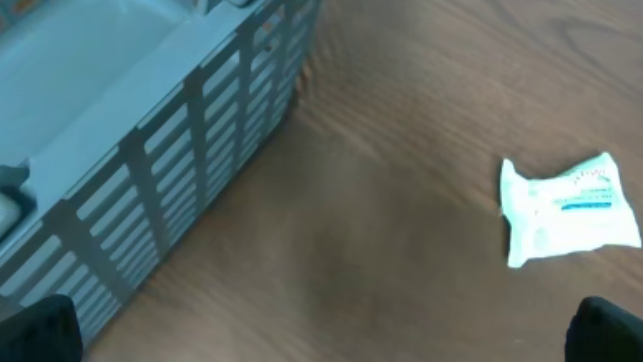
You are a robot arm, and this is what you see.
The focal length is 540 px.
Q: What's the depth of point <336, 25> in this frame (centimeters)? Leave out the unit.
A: 52.7
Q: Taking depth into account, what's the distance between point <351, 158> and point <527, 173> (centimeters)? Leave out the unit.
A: 16.0
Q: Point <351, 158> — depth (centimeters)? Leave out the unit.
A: 47.0
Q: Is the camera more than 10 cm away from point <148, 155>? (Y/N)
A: Y
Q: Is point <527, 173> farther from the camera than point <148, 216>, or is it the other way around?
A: point <527, 173>
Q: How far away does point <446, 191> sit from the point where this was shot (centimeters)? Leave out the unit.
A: 46.7
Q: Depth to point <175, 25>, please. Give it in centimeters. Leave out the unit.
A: 48.2
